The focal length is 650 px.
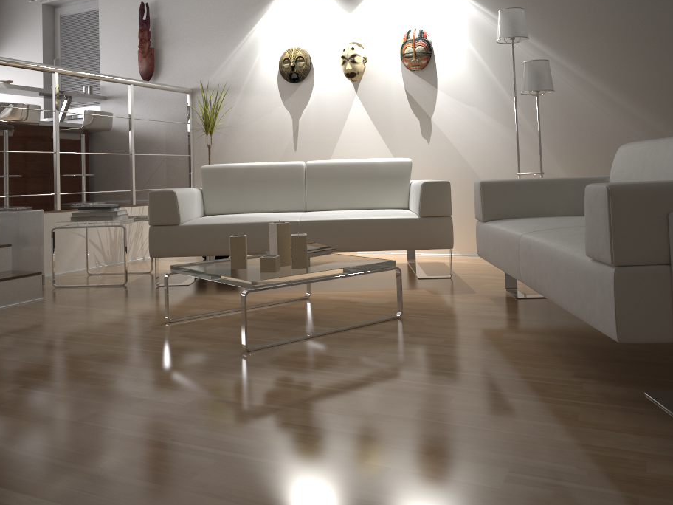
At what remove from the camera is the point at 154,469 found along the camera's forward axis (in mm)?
1492

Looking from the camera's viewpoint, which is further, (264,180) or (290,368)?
(264,180)

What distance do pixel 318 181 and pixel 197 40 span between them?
2367 mm

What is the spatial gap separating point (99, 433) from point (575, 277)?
134 cm

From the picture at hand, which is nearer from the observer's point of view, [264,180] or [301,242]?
[301,242]

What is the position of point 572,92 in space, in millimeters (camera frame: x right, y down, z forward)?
(1650, -1109, 4426)

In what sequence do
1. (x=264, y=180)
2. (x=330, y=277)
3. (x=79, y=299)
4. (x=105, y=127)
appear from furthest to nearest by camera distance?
(x=105, y=127) > (x=264, y=180) > (x=79, y=299) > (x=330, y=277)

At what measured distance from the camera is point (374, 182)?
14.2 ft

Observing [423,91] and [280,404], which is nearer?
[280,404]

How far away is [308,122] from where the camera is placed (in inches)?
211

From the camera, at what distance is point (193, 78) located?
5.84 metres

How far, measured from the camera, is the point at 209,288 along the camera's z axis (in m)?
3.84

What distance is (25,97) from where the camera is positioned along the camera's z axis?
22.5 feet

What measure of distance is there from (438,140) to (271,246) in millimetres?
2497

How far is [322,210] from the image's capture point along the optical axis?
435 cm

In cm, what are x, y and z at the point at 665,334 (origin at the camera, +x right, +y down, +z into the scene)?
(80, 20, 165)

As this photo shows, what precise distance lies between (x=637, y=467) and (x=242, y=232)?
2.67 m

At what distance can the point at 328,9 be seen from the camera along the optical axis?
16.9 ft

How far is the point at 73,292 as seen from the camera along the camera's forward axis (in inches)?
151

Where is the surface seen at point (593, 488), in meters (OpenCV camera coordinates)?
(0.50, 0.45, 1.35)

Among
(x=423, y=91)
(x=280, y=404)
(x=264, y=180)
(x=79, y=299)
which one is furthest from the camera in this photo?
(x=423, y=91)

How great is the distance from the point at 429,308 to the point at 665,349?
3.45 feet

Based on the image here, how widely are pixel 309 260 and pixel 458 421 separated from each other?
4.42 feet
